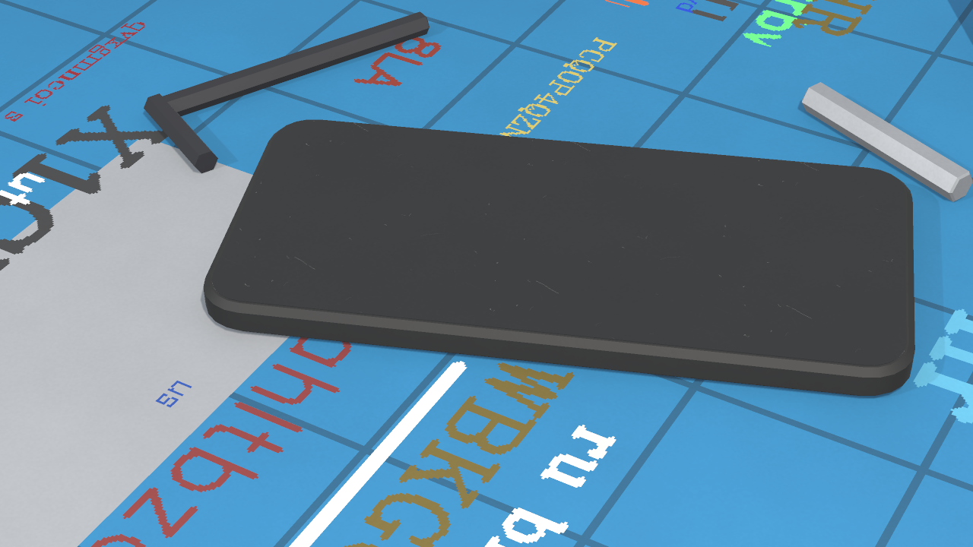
When you look at this photo, can you tell me which of the two, the phone at <575, 256> or the hex key at <267, 77>, is positioned farther away from the camera that took it?
=> hex key
Camera distance of point <445, 216> (cm)? Digits only.
=> 41.7
Could you tell me how far apart the phone at <575, 256> and point <467, 194> really are (cm)? Digits only.
=> 3.4
What is the distance between the camera and point <321, 162> (cm)? Digits only.
=> 43.4
What's the z-distance of point <755, 254> from the camera (cm)? Digits only.
=> 40.4
Range to point <70, 98> (cm)? Digits only.
=> 47.2
How far into the scene is point <411, 247>, counting from the camera (cm)? Digits only.
=> 40.8
